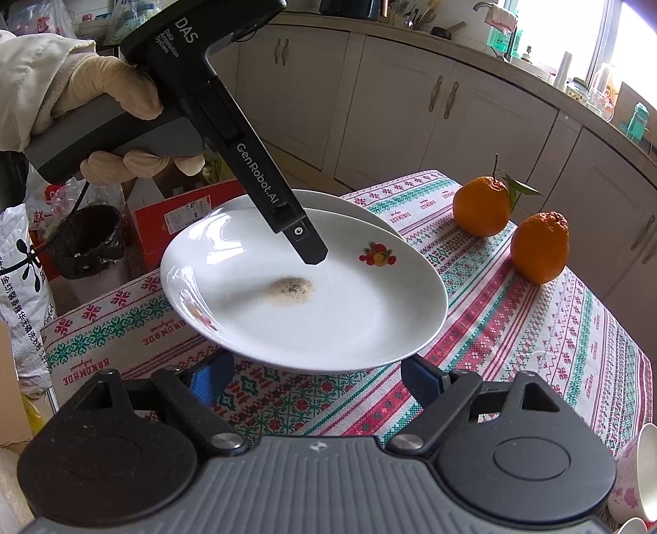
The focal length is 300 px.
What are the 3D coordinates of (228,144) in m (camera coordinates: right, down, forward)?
(-0.043, -0.066, 0.131)

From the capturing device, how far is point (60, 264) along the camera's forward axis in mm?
601

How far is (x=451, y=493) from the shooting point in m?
0.039

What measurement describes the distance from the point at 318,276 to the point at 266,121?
5.131ft

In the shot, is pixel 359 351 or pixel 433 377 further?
pixel 359 351

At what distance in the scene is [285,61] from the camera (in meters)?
1.172

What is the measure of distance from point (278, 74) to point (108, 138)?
1447 millimetres

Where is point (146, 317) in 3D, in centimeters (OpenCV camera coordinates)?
(-13.0, 2.7, 20.4)

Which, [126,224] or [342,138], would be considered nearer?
[126,224]

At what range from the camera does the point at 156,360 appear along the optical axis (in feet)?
0.599

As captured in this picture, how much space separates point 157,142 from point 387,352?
0.582 ft

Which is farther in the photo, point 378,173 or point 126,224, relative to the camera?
point 378,173

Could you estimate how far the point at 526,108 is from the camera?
2.119ft

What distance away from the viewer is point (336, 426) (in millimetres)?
177

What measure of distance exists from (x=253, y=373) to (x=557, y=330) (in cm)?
33.1

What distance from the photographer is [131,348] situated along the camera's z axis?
0.184 m

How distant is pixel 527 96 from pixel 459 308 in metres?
0.836

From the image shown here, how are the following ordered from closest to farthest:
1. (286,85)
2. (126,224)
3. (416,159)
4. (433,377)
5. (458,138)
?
(433,377) < (126,224) < (458,138) < (416,159) < (286,85)

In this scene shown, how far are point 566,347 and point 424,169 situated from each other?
90.9 centimetres

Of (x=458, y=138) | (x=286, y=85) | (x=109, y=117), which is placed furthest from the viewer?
(x=286, y=85)

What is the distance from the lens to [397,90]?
3.029ft

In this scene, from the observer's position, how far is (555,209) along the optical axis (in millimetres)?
726

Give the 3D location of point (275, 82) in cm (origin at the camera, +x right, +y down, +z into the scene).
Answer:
(-21.1, -99.5, 128.0)
